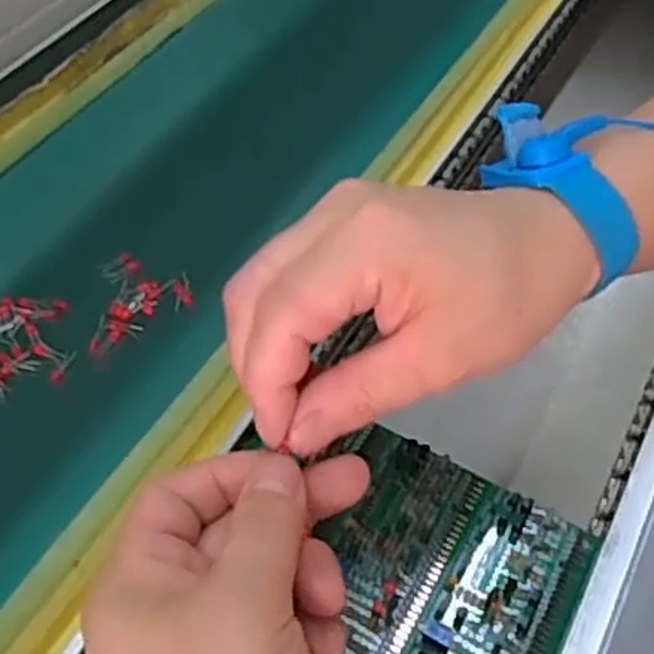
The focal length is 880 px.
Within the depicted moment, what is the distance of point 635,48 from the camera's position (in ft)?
2.143

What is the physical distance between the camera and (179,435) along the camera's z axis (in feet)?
1.059

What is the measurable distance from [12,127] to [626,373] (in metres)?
0.347

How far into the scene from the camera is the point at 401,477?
12.92 inches

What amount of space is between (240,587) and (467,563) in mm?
116

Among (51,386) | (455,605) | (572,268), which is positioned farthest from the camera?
(51,386)

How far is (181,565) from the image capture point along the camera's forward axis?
0.236m

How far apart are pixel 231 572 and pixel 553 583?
13.4 centimetres

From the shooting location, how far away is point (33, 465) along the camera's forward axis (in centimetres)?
32.2

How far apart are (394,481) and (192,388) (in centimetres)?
8.3

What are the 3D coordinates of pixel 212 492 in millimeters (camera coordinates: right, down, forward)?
(-34, 48, 260)

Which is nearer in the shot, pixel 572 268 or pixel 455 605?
pixel 572 268

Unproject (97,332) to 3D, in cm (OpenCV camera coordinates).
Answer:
(-9.4, 0.2, 35.6)

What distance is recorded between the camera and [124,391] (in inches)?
13.36

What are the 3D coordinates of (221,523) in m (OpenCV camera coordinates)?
(-0.031, 0.057, 0.261)

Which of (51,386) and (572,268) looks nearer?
(572,268)

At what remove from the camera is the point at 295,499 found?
24.7 centimetres

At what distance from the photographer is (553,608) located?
0.992 ft

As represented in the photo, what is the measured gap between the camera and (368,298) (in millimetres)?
245

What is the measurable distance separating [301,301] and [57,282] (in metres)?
0.172

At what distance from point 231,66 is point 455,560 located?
30.7cm

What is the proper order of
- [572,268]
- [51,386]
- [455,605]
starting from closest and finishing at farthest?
1. [572,268]
2. [455,605]
3. [51,386]
